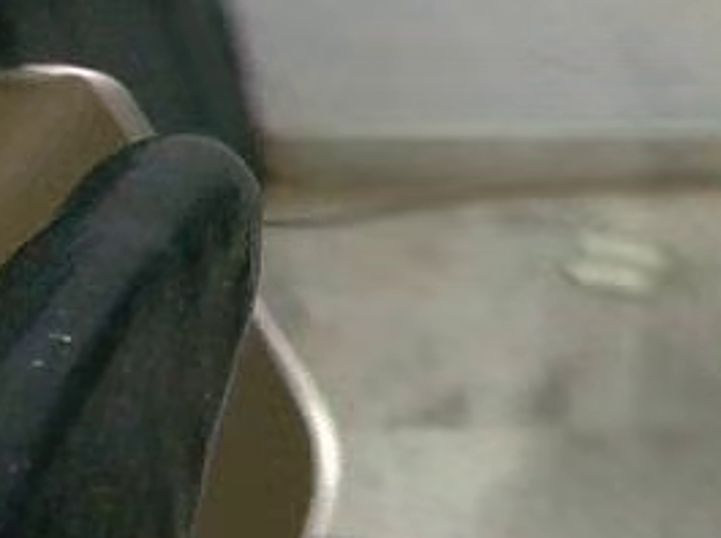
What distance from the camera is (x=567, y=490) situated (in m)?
1.077

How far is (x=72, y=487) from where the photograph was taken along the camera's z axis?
69 millimetres

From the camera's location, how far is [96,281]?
7.5 centimetres

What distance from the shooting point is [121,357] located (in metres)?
0.073

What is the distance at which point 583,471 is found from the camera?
1.090 metres

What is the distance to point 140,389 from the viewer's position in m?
0.076

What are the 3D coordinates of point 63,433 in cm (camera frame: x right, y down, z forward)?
(-1.6, 0.9, 6.7)

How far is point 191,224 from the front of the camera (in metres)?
0.087

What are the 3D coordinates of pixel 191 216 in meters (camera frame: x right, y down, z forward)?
(-0.013, -0.004, 0.087)

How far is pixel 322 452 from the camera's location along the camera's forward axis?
48.0 centimetres

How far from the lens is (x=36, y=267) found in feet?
0.250

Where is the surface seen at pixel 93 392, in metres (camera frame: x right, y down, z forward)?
(-0.015, 0.007, 0.070)
